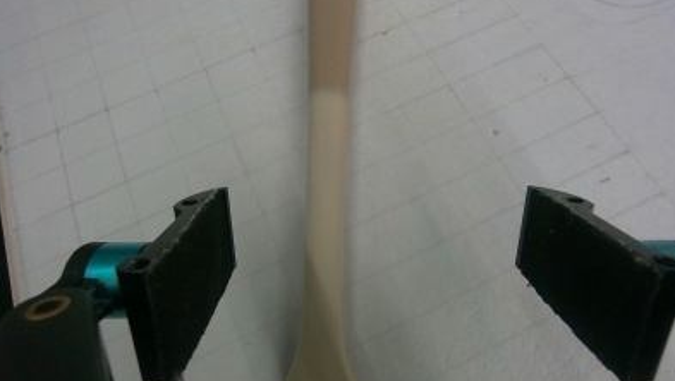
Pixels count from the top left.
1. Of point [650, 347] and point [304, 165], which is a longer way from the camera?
point [304, 165]
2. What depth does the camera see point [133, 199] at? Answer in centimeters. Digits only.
15.3
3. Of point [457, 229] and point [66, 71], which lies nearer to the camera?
point [457, 229]
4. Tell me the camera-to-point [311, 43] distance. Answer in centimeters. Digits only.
17.2
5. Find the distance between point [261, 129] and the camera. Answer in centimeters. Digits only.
16.0
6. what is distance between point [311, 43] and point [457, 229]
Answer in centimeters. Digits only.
10.5
